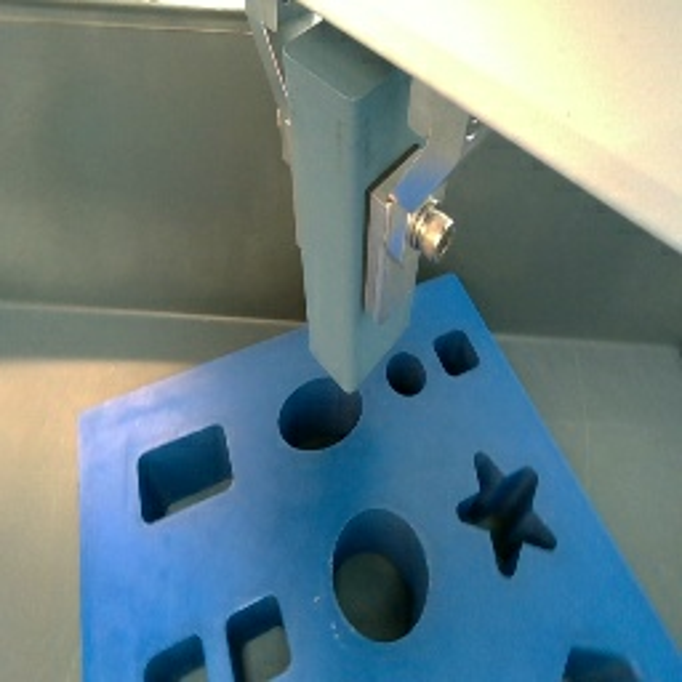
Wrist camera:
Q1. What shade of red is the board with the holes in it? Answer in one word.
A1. Blue

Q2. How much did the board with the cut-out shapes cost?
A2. Can't tell from the photo.

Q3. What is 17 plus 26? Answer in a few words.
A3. 43

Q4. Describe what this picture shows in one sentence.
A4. A grey-green bar with a metal bracket and bolt points down over a blue board with cut-out holes, including round, square and star shapes, lying on a plain surface with low walls behind it.

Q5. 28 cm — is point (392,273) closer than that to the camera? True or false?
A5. True

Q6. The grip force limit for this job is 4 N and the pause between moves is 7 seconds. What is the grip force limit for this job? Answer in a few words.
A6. 4 N

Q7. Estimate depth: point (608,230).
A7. ~27.4 cm

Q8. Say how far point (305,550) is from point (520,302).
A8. ~21.0 cm

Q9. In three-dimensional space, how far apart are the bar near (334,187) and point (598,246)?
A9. ~24.3 cm

